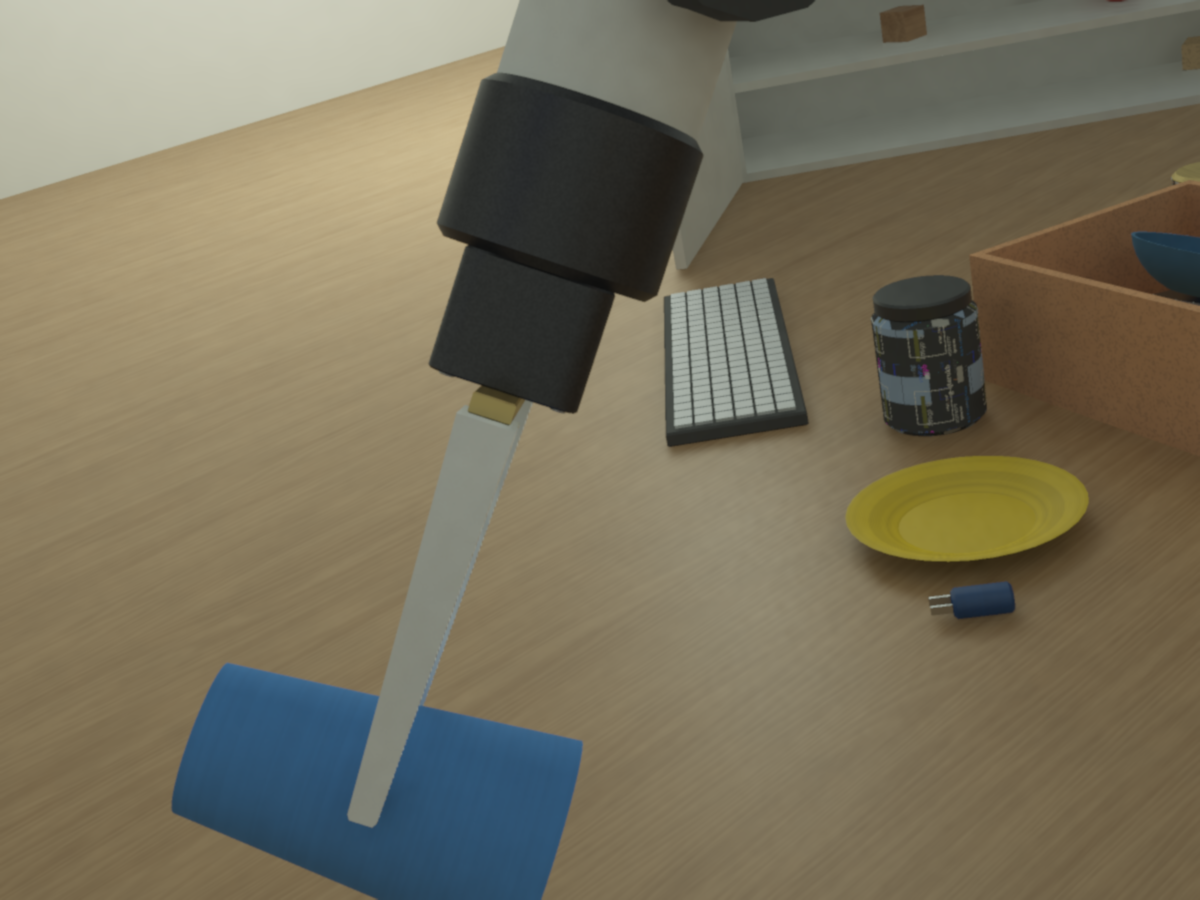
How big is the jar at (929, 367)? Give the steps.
Real span: about 13.9 cm
Opposite edges: (919, 276), (937, 435)
Span in pixels = sqrt((937 - 919)^2 + (435 - 276)^2) = 160 px
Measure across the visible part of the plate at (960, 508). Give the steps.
Real span: about 17.6 cm
Opposite edges: (846, 519), (1087, 497)
Span in pixels = sqrt((1087 - 846)^2 + (519 - 497)^2) = 242 px
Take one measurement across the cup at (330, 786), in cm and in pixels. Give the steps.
Real span: about 11.3 cm
Opposite edges: (183, 754), (560, 837)
Span in pixels = sqrt((560 - 183)^2 + (837 - 754)^2) = 386 px
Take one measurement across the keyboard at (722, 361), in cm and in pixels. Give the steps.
Real span: about 12.8 cm
Opposite edges: (665, 371), (791, 350)
Span in pixels = sqrt((791 - 665)^2 + (371 - 350)^2) = 128 px
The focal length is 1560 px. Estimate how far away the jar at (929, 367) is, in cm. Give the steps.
Depth = focal length * real span / span in pixels = 1560 * 13.9 / 160 = 135.5 cm
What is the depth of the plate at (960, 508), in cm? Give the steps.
Depth = focal length * real span / span in pixels = 1560 * 17.6 / 242 = 113.5 cm
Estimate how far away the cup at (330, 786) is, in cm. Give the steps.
Depth = focal length * real span / span in pixels = 1560 * 11.3 / 386 = 45.7 cm
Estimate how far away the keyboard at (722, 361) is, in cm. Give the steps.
Depth = focal length * real span / span in pixels = 1560 * 12.8 / 128 = 156.0 cm
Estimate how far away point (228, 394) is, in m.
1.829
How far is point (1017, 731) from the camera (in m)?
0.921
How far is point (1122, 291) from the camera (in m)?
1.231
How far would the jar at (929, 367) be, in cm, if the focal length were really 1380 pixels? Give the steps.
Depth = focal length * real span / span in pixels = 1380 * 13.9 / 160 = 119.9 cm
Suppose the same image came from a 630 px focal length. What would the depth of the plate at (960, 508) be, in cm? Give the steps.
Depth = focal length * real span / span in pixels = 630 * 17.6 / 242 = 45.8 cm
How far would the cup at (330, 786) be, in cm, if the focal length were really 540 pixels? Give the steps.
Depth = focal length * real span / span in pixels = 540 * 11.3 / 386 = 15.8 cm
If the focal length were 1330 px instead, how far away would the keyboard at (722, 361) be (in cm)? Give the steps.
Depth = focal length * real span / span in pixels = 1330 * 12.8 / 128 = 133.0 cm
